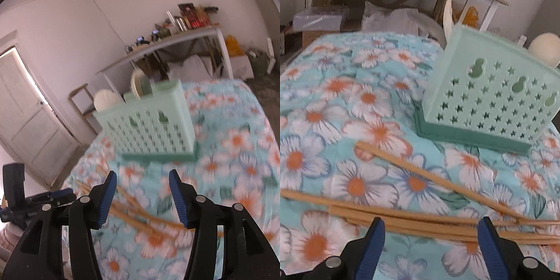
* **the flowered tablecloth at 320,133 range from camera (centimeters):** 19.6
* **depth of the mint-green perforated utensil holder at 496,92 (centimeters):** 22.5
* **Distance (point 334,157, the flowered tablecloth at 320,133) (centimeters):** 3.2
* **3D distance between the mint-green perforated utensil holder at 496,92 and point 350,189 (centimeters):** 18.5
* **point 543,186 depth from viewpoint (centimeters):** 25.7
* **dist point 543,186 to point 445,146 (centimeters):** 15.5
